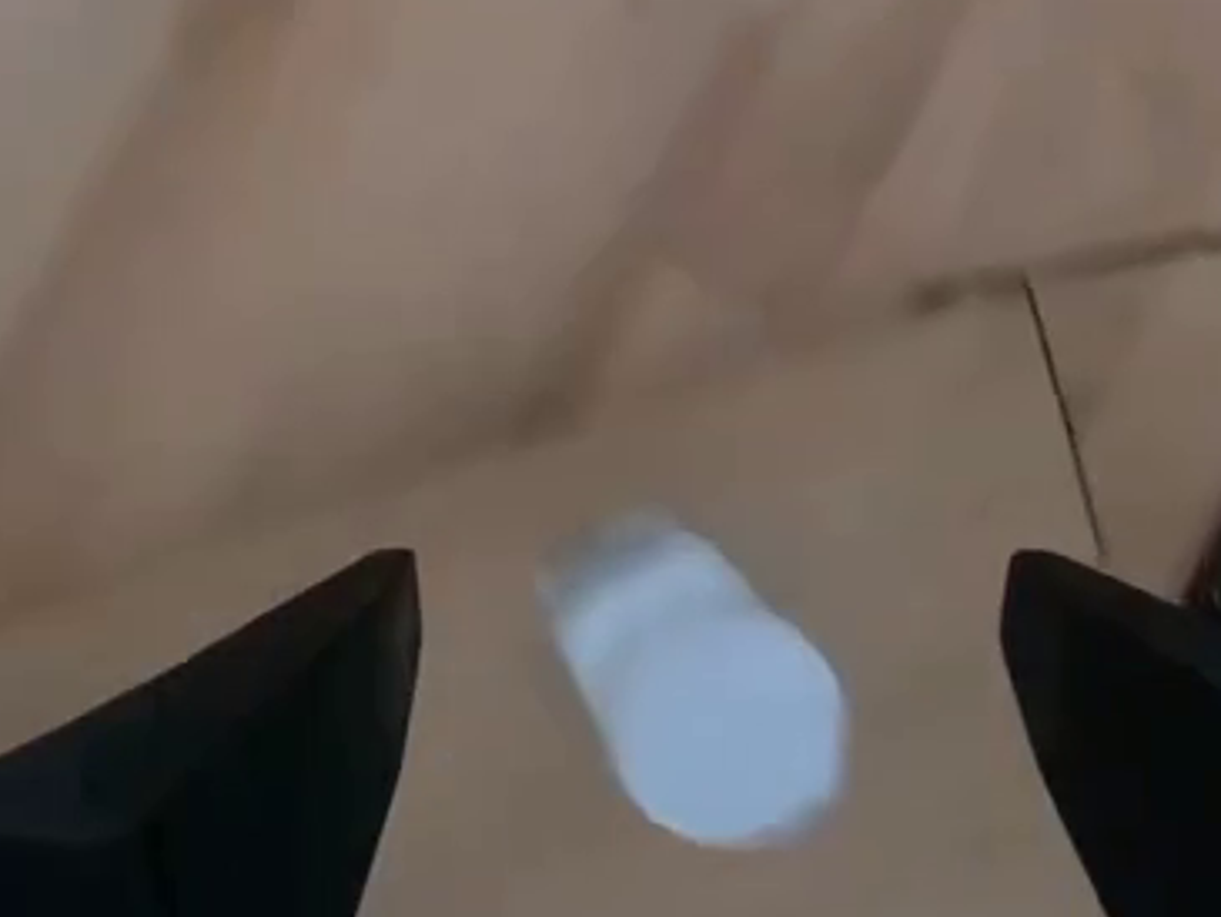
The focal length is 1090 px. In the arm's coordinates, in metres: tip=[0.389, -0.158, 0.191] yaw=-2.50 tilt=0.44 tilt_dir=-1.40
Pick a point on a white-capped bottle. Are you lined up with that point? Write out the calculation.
White-capped bottle: pixel (700, 691)
Where the gripper would land: (536, 523)
Gap right in the picture ≈ 0.017 m
Gap up in the picture ≈ -0.023 m
Picture right, in the arm's axes = (cos(yaw), sin(yaw)) = (cos(-2.50), sin(-2.50)) = (-0.801, -0.598)
Picture up, in the arm's axes = (-sin(yaw), cos(yaw)) = (0.598, -0.801)
Move = gap right · picture right + gap up · picture up = 0.017 · (-0.801, -0.598) + (-0.023) · (0.598, -0.801) = (-0.027, 0.008) m
Target = tip + move = (0.389, -0.158) + (-0.027, 0.008) = (0.362, -0.150) m
Length of the move = √((-0.027)² + 0.008²) = 0.028 m
Lined up (within 0.02 m)? 0.028 ≥ 0.02, so no
